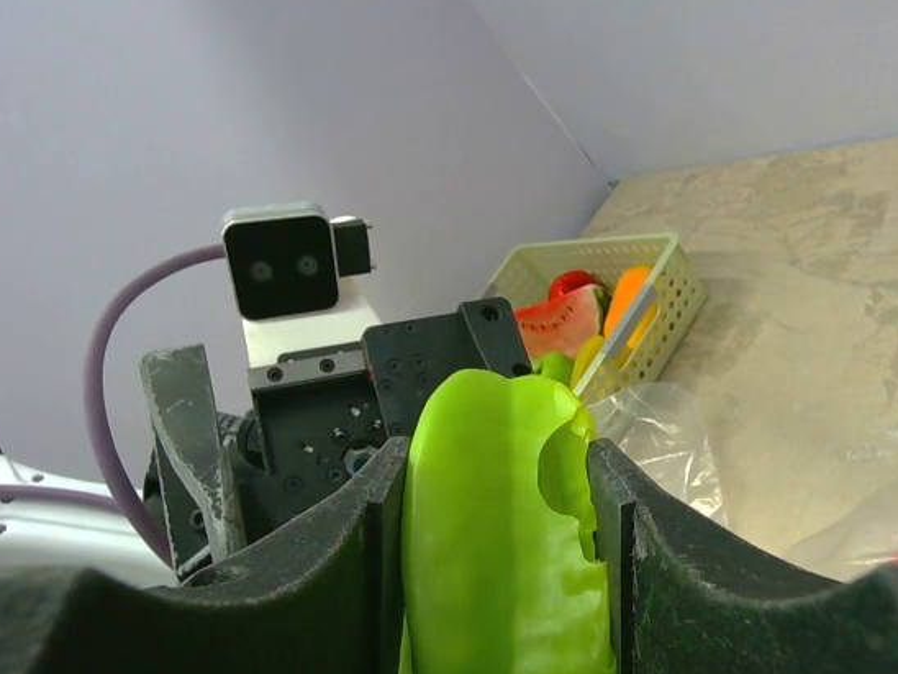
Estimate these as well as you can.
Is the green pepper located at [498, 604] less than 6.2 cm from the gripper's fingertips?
Yes
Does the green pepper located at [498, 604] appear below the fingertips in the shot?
Yes
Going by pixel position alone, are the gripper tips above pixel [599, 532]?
Yes
